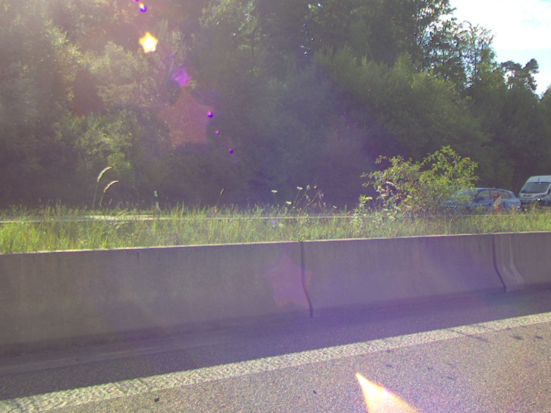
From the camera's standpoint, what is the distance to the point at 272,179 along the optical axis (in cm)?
3186

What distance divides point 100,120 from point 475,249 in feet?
98.6

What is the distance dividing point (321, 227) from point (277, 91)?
30.0m

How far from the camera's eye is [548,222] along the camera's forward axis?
9.73 meters

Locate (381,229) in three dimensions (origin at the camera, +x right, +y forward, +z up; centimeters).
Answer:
(148, 762, -31)

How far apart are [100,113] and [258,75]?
35.3 feet

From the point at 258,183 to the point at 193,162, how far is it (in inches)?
172

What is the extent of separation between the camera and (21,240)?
5003 mm

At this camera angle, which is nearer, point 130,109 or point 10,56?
point 10,56

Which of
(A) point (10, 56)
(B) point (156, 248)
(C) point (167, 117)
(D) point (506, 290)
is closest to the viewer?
(B) point (156, 248)

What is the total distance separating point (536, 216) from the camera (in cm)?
970

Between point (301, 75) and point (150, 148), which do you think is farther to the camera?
point (301, 75)

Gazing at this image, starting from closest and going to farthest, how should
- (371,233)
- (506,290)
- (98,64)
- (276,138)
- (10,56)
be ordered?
(371,233), (506,290), (10,56), (276,138), (98,64)

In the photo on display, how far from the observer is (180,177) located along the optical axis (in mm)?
28589

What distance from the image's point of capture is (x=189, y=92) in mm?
31477

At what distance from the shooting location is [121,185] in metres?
27.1

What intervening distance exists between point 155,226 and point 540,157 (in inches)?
1833

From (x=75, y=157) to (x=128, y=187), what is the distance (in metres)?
3.02

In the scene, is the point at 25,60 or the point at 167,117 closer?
the point at 25,60

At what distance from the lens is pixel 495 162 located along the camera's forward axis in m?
42.5

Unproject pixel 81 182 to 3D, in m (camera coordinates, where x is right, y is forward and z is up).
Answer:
(-9.65, 26.27, 1.15)

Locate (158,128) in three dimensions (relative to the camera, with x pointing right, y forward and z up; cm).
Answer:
(-643, 2885, 411)

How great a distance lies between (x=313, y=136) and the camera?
104 ft
